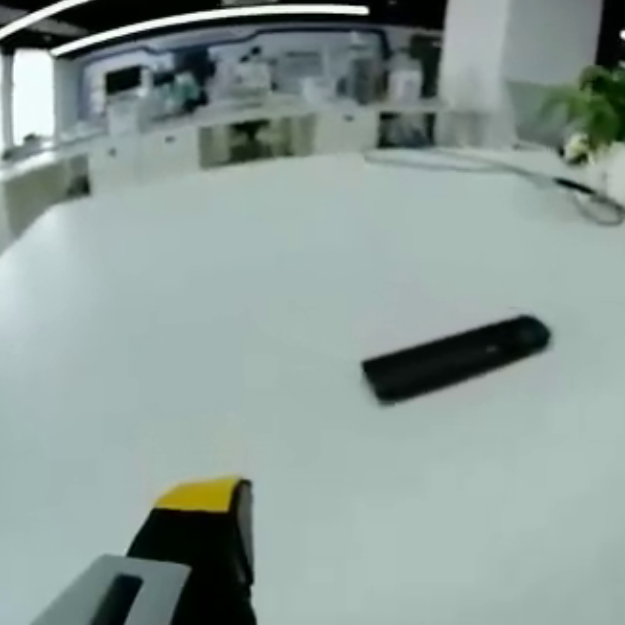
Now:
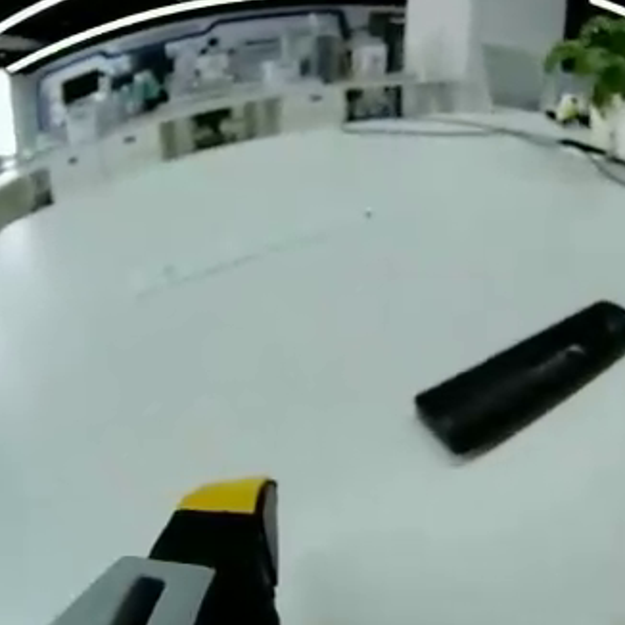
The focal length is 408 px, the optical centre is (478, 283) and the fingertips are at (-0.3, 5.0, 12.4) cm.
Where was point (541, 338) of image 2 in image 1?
[467, 335]
